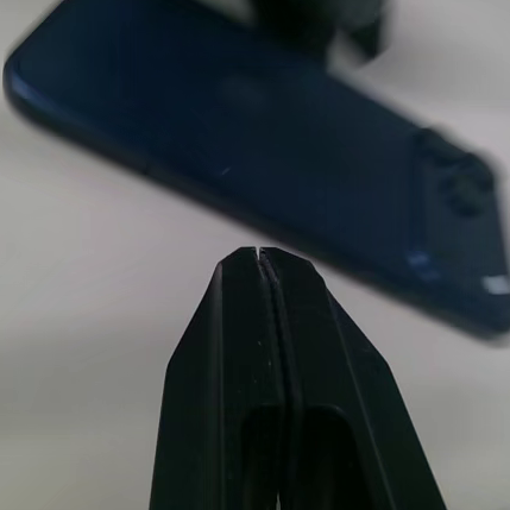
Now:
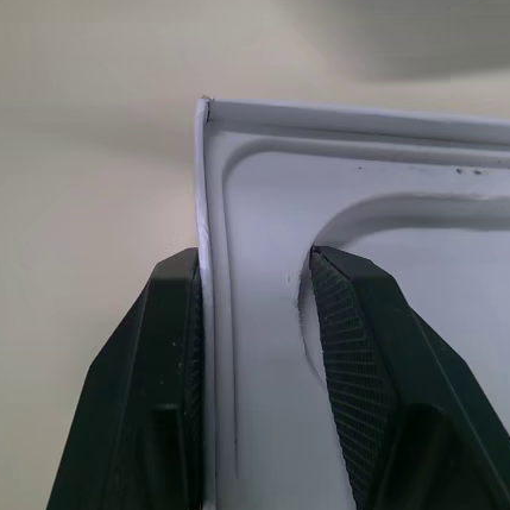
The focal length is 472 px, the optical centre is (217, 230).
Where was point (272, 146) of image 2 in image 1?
out of view
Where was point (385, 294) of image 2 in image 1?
on the gripper
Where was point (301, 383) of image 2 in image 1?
out of view
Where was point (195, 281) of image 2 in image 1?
on the gripper
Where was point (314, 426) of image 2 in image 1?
out of view
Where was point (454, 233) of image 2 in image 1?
out of view
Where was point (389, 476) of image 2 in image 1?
on the gripper
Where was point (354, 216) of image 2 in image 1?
out of view
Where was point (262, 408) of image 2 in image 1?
out of view
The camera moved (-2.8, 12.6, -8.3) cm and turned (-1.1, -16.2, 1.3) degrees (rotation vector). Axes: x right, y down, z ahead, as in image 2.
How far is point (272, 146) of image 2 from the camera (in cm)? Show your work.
Same point in image 1: out of view, so can't triangulate
Estimated depth ≈ 10.8 cm
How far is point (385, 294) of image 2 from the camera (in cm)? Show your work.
Same point in image 1: it moves with the camera, so can't triangulate
Estimated depth ≈ 7.4 cm
